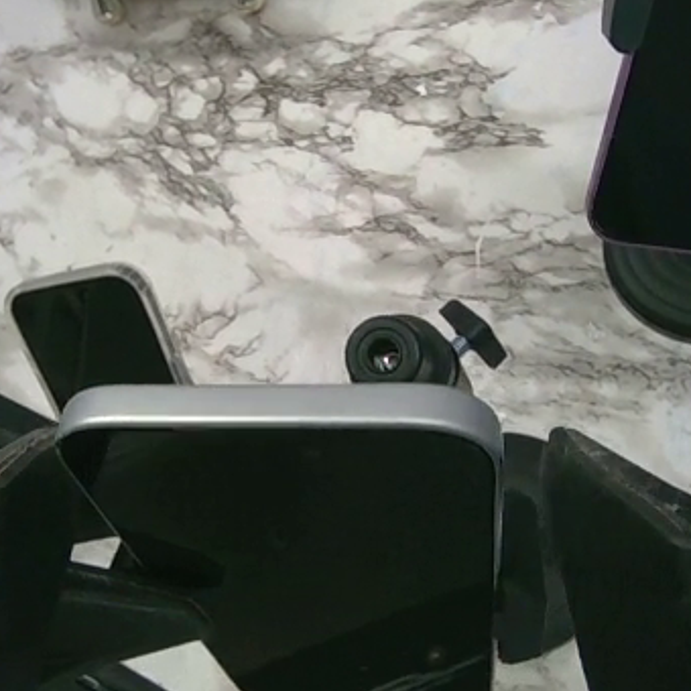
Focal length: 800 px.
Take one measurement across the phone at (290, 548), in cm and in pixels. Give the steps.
Physical span ~ 7.1 cm
Endpoints: (131, 548), (498, 548)
Span in pixels = 498 - 131 = 367 px
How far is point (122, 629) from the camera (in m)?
0.163
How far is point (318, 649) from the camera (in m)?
0.185
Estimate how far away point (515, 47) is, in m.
0.488
